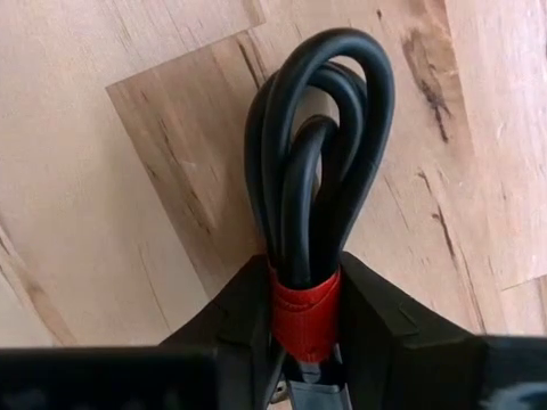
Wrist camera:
Quick one: depth of point x=229, y=111? Round it.
Answer: 10cm
Need to know how much deeper point x=362, y=238 is than point x=431, y=325. Round it.
Answer: 5cm
Camera-to-point x=470, y=247 range? Round it.
Answer: 12cm
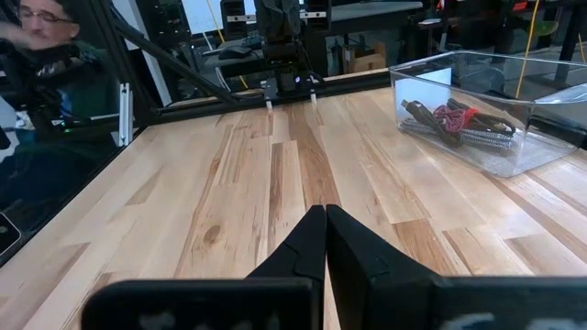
Quick one: depth of point x=209, y=131? Round it.
Answer: 62cm
Need to know how much deeper point x=358, y=80 is than point x=114, y=195. Round it.
Answer: 30cm
Camera-to-point x=494, y=109 range? Round it.
Answer: 33cm
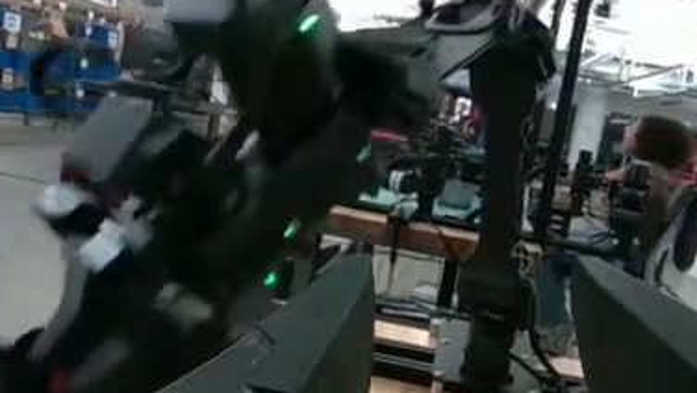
Quick one: depth of point x=214, y=382? Round it.
Answer: 7cm
Need to know how much deeper point x=640, y=2 is than point x=686, y=330. Round it.
Answer: 444cm
Camera-to-point x=4, y=219 range? Round it.
Answer: 401cm
